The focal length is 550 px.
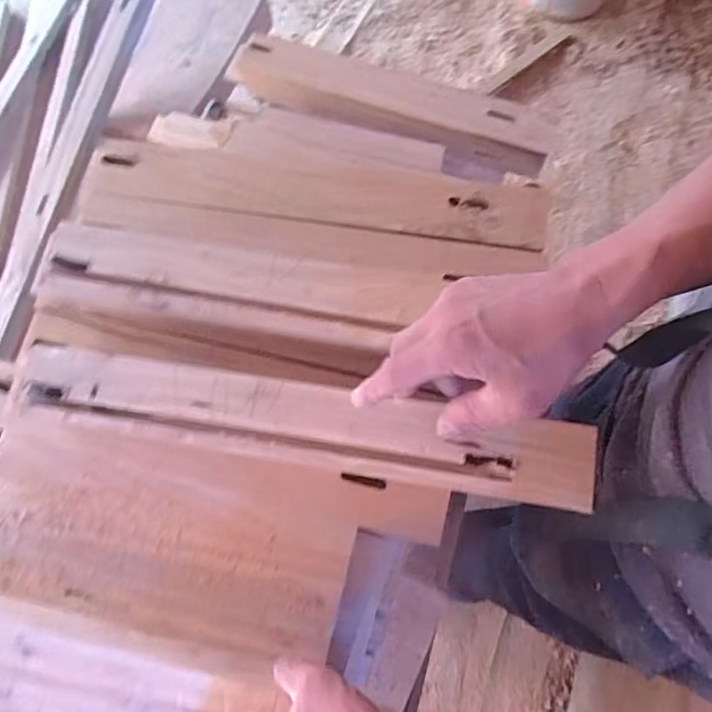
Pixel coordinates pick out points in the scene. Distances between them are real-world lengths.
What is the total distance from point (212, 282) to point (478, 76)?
5.390ft

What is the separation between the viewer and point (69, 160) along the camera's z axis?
1.013 meters

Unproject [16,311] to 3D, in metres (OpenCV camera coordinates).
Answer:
(-0.635, -0.084, 1.021)

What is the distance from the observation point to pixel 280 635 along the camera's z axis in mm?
461

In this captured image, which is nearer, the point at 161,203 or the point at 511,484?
the point at 511,484

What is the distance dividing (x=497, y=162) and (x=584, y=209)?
100.8cm

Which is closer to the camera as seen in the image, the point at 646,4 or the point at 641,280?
the point at 641,280

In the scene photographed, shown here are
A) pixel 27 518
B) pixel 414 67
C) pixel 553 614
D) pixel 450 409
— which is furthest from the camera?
pixel 414 67

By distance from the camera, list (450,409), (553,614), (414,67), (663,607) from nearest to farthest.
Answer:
1. (450,409)
2. (663,607)
3. (553,614)
4. (414,67)

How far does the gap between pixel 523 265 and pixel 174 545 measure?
15.67 inches

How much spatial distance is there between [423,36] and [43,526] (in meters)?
1.875

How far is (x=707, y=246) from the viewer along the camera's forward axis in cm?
30.7

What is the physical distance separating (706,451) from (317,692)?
28.8cm

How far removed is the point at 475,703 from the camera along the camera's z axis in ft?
3.657

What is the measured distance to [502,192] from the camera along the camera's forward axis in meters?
0.500

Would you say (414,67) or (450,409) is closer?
(450,409)

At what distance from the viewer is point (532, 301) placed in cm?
31.4

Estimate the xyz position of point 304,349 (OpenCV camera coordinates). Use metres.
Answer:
(-0.045, -0.006, 0.473)

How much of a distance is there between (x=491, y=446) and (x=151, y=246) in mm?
310

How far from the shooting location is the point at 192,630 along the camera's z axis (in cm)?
46.7

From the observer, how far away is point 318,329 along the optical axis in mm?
423

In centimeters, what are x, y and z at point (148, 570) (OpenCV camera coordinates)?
(-18.4, 19.0, 48.3)

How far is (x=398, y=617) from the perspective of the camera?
52.0 centimetres
